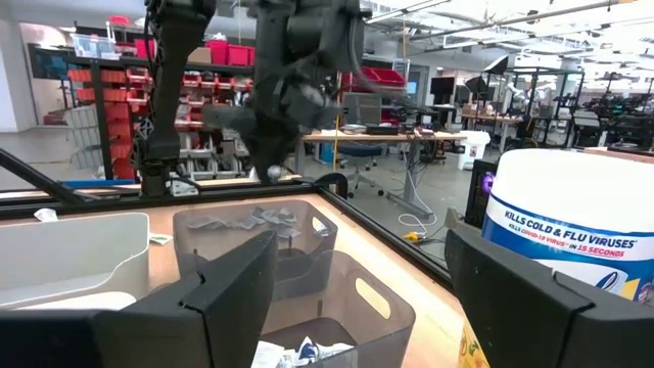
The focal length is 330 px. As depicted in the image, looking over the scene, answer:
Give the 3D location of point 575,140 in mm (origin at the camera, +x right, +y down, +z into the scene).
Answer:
(2920, -535, 3866)

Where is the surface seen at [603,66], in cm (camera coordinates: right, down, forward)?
(385.0, -166.8, 458.2)

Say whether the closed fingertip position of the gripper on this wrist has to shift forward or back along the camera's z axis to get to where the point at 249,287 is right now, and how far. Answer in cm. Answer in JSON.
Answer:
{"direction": "back", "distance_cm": 2.9}

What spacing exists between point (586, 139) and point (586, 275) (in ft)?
15.012

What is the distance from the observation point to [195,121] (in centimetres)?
236.9

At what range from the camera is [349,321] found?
36.4 centimetres

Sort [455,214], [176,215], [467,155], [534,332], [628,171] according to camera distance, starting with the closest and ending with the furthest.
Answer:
[534,332]
[628,171]
[176,215]
[455,214]
[467,155]

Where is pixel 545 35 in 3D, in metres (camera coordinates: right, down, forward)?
(3.065, -2.137, 4.632)

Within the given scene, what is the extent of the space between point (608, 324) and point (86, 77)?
300.6 centimetres

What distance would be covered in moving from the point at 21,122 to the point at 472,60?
6.202m

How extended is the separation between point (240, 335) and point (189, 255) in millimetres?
326

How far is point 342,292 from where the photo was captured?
37.1 centimetres

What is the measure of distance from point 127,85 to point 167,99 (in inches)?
86.30

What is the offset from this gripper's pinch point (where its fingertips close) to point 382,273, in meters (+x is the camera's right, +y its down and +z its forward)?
(0.068, 0.111, 0.376)

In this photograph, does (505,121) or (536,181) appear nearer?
(536,181)

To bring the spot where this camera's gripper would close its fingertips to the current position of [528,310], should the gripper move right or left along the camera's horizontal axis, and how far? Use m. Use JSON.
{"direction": "right", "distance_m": 0.031}

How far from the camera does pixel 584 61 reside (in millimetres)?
4658

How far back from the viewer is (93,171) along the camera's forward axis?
2.452 m

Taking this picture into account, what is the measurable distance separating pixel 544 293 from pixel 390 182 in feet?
11.801

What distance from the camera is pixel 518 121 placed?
4.207m

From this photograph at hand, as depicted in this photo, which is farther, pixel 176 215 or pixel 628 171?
pixel 176 215

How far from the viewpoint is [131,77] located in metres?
2.325

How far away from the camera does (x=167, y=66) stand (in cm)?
54.6

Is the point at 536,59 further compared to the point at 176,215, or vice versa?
the point at 536,59

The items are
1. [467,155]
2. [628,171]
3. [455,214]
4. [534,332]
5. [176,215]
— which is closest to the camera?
[534,332]

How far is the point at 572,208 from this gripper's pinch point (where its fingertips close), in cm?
17.3

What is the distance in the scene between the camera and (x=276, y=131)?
1.287 feet
